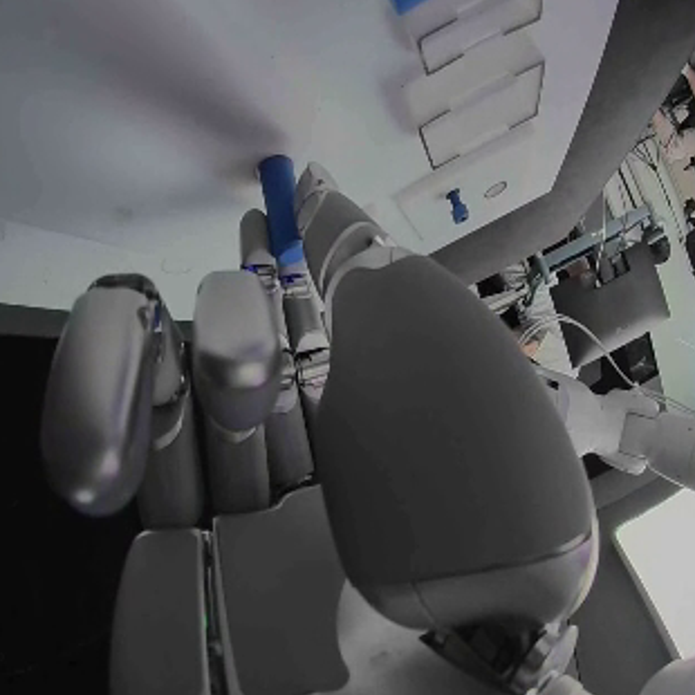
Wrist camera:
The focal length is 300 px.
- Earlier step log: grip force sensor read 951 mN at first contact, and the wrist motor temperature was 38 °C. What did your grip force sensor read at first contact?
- It read 951 mN at first contact.
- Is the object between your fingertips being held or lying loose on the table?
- Being held.
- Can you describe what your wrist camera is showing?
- A grey robotic hand pinches a blue cylindrical object over a pale tabletop, with clear-sided containers and a small blue item nearby and cables and equipment in the background.
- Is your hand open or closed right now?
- Closed in a pinch grip.
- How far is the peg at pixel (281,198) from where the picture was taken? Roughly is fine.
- roughly 5 inches
